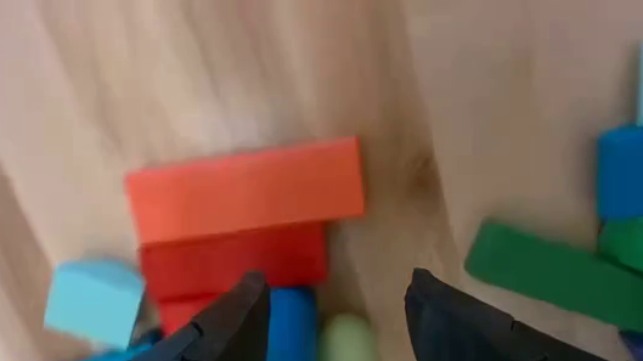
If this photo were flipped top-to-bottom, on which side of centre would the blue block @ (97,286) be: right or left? left
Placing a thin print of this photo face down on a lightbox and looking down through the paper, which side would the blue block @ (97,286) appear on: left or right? right
